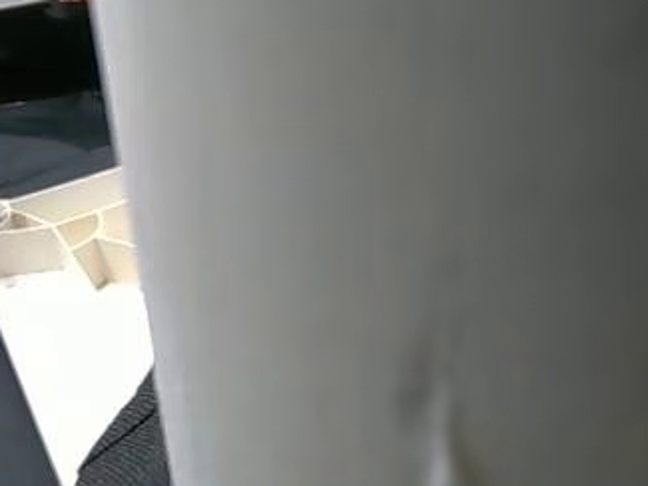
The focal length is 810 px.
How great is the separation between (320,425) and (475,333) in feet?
0.037

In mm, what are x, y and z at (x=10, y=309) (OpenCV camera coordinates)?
(-168, 36, 424)

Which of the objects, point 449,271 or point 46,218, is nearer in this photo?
point 449,271

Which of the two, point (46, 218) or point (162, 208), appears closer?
point (162, 208)

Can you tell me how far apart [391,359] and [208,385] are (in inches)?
0.52

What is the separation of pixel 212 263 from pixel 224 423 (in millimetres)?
12

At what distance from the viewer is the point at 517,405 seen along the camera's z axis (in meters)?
0.047

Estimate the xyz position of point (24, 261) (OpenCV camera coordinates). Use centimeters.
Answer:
(-17.5, 1.1, 46.1)

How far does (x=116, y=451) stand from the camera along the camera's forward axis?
2.98 inches

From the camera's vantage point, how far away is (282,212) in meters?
0.044

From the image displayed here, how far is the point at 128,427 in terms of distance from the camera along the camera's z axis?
78mm

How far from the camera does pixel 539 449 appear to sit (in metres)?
0.048

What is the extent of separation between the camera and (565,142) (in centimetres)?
4.0

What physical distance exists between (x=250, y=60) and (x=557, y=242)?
0.018 m

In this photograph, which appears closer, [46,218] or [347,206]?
[347,206]

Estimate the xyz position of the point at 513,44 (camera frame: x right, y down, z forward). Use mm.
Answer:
(9, -9, 38)

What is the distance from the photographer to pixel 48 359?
38.9 cm

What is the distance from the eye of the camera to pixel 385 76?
0.039 metres

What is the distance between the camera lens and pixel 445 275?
43 millimetres
